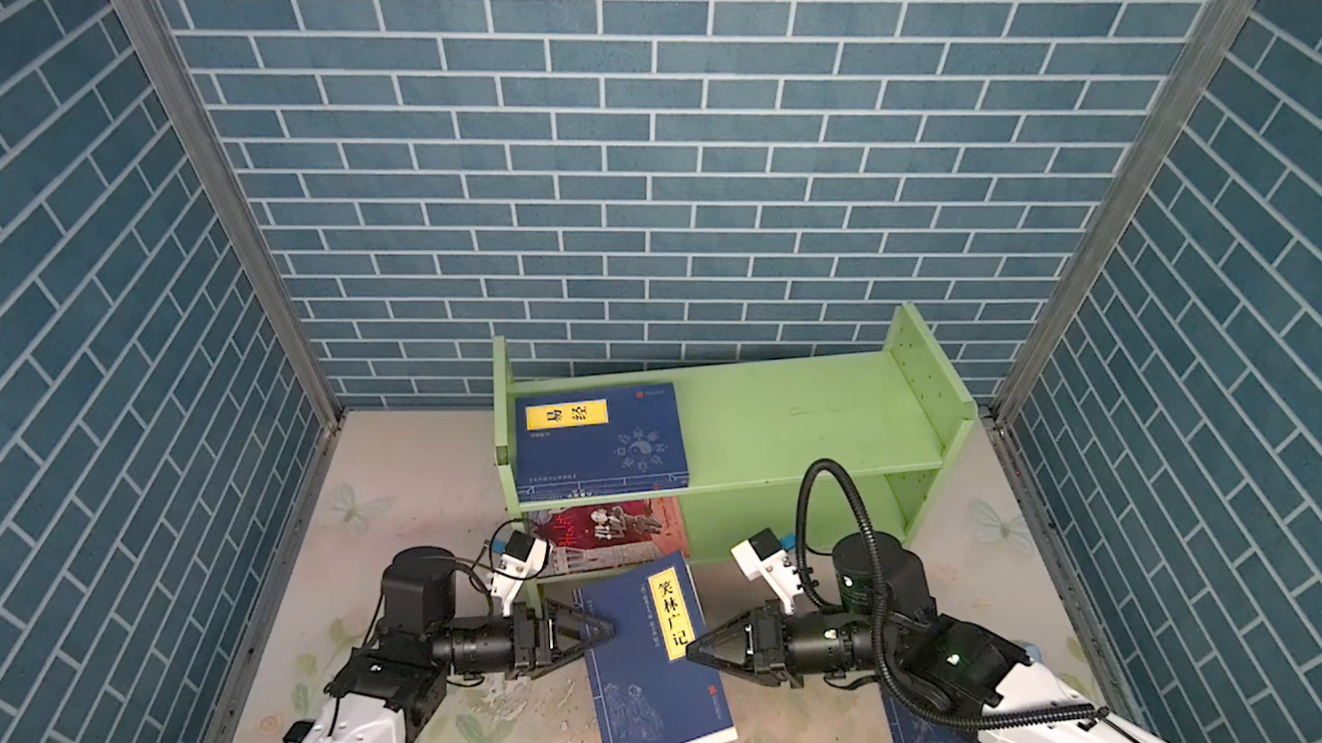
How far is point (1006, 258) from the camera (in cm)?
106.2
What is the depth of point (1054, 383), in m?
1.152
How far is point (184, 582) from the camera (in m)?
0.885
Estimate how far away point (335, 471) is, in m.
1.179
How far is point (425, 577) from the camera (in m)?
0.637
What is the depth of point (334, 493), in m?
1.142
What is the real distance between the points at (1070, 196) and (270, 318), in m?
1.190
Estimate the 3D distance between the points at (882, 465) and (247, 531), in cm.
88.7
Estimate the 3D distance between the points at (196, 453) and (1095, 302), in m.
1.278
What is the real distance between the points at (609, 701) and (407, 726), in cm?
19.7
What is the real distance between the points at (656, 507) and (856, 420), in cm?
27.8
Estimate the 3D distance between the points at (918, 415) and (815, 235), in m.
0.330
